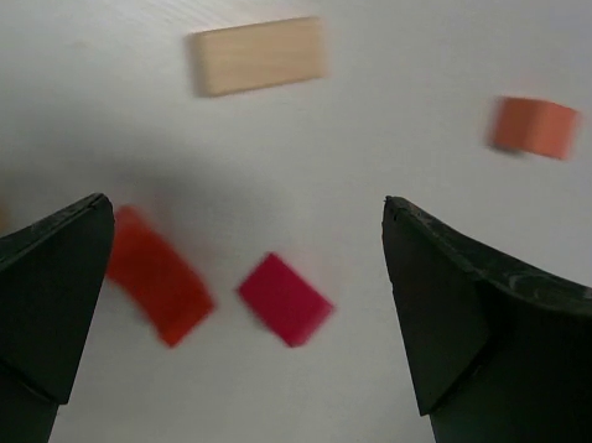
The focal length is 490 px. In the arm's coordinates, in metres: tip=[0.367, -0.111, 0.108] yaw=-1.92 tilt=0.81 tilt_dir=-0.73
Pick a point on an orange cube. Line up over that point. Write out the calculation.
Orange cube: at (533, 125)
Spot straight below the gripper: (181, 158)
Gap right in the image ~ 0.191 m
Gap up in the image ~ 0.013 m
Image right, in the arm's axes = (cos(yaw), sin(yaw)) = (cos(-1.92), sin(-1.92)) = (-0.342, -0.940)
Image up, in the arm's axes = (-sin(yaw), cos(yaw)) = (0.940, -0.342)
Move = gap right * image right + gap up * image up = 0.191 * (-0.342, -0.940) + 0.013 * (0.940, -0.342) = (-0.053, -0.184) m
Goal = tip + move = (0.367, -0.111) + (-0.053, -0.184) = (0.314, -0.295) m
Length of the move = sqrt((-0.053)**2 + (-0.184)**2) = 0.191 m
Lined up to begin with (within 0.02 m)? 0.191 >= 0.02, so no
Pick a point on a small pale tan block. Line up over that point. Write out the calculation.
Small pale tan block: at (276, 53)
Spot straight below the gripper: (181, 158)
Gap right in the image ~ 0.044 m
Gap up in the image ~ 0.050 m
Image right, in the arm's axes = (cos(yaw), sin(yaw)) = (cos(-1.92), sin(-1.92)) = (-0.342, -0.940)
Image up, in the arm's axes = (-sin(yaw), cos(yaw)) = (0.940, -0.342)
Move = gap right * image right + gap up * image up = 0.044 * (-0.342, -0.940) + 0.050 * (0.940, -0.342) = (0.032, -0.058) m
Goal = tip + move = (0.367, -0.111) + (0.032, -0.058) = (0.399, -0.169) m
Length of the move = sqrt(0.032**2 + (-0.058)**2) = 0.066 m
Lined up to begin with (within 0.02 m)? 0.066 >= 0.02, so no
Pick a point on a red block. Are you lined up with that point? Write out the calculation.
Red block: at (146, 267)
Spot straight below the gripper: (181, 158)
Gap right in the image ~ -0.021 m
Gap up in the image ~ -0.047 m
Image right, in the arm's axes = (cos(yaw), sin(yaw)) = (cos(-1.92), sin(-1.92)) = (-0.342, -0.940)
Image up, in the arm's axes = (-sin(yaw), cos(yaw)) = (0.940, -0.342)
Move = gap right * image right + gap up * image up = -0.021 * (-0.342, -0.940) + (-0.047) * (0.940, -0.342) = (-0.037, 0.036) m
Goal = tip + move = (0.367, -0.111) + (-0.037, 0.036) = (0.330, -0.075) m
Length of the move = sqrt((-0.037)**2 + 0.036**2) = 0.052 m
Lined up (within 0.02 m)? 0.052 >= 0.02, so no
